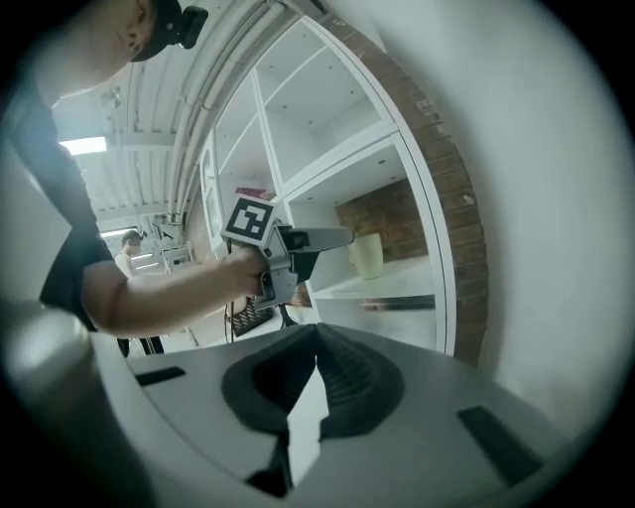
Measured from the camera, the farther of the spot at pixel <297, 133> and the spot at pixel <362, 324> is the spot at pixel <362, 324>.
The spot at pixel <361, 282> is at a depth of 33 cm.
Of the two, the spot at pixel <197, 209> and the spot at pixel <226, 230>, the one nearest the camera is the spot at pixel <226, 230>.
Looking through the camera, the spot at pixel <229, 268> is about 19 cm away.
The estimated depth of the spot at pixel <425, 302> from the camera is 42 cm.
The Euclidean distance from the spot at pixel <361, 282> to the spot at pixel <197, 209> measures 273 cm.
